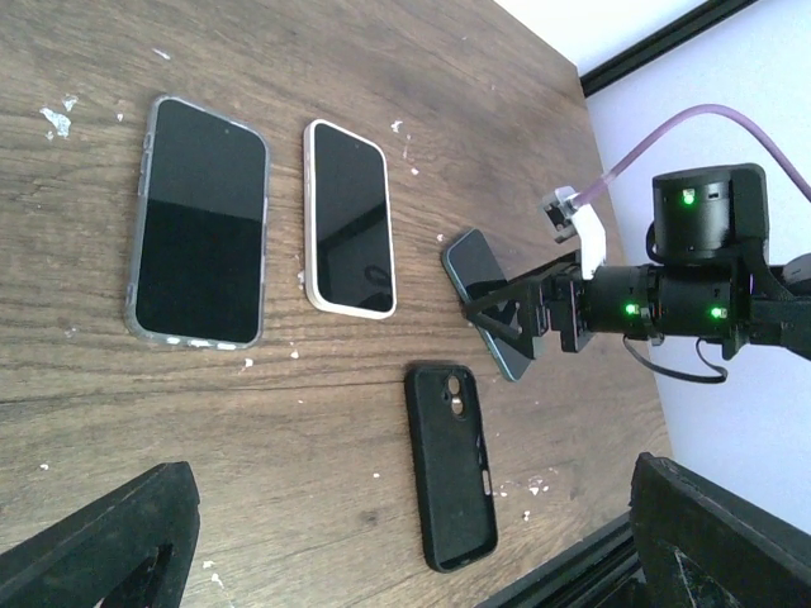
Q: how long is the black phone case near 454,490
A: At full length, the black phone case near 454,490 measures close to 0.154 meters.
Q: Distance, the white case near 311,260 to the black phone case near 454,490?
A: The segment joining the white case near 311,260 and the black phone case near 454,490 has a length of 0.208 meters.
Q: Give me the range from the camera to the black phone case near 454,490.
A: The estimated depth of the black phone case near 454,490 from the camera is 0.387 meters.
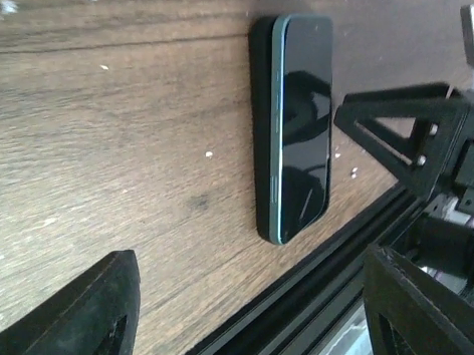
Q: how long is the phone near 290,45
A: At full length, the phone near 290,45 measures close to 0.145 meters.
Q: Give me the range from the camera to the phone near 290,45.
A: The estimated depth of the phone near 290,45 from the camera is 0.236 meters.
